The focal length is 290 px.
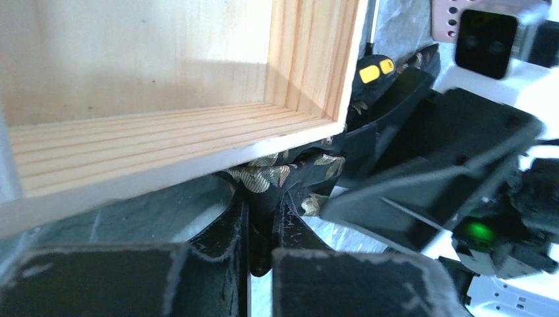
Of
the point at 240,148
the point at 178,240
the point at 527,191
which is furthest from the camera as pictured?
the point at 527,191

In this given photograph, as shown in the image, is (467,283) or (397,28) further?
(467,283)

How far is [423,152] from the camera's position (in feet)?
0.61

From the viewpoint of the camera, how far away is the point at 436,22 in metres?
0.31

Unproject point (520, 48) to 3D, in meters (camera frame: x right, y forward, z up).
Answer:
(0.145, 0.168, 0.067)

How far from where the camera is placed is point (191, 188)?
0.447ft

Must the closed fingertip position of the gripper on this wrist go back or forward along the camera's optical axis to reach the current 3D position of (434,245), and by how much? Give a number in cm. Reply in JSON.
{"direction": "forward", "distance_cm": 2.1}

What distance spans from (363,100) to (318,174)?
83mm

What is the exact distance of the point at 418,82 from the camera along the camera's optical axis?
196 millimetres

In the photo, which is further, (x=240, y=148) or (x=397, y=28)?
(x=397, y=28)

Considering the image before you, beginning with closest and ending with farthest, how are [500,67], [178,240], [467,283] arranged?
[178,240]
[500,67]
[467,283]

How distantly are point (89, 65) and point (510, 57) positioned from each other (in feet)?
0.73

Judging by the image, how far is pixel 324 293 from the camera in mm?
31

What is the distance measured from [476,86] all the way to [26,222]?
0.23 meters

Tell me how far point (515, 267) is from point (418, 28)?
0.24m

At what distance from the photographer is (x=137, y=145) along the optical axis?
75 mm

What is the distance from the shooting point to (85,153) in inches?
2.64

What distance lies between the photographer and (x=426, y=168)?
0.15 meters

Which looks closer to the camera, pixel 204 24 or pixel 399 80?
pixel 204 24

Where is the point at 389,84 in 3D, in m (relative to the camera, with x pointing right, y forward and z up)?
(0.083, 0.212, 0.056)

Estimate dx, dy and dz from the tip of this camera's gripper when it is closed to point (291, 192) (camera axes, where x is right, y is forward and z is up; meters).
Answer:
(0.012, -0.017, 0.003)

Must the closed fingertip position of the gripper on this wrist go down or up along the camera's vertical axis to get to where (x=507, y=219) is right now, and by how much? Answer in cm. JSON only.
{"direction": "down", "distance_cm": 3.0}

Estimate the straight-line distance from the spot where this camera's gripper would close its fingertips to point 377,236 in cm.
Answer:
7.0

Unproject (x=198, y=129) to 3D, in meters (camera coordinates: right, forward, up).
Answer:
(-0.027, 0.094, 0.010)

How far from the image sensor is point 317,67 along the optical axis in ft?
0.41

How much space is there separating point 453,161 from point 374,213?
0.165ft

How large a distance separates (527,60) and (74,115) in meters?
0.23
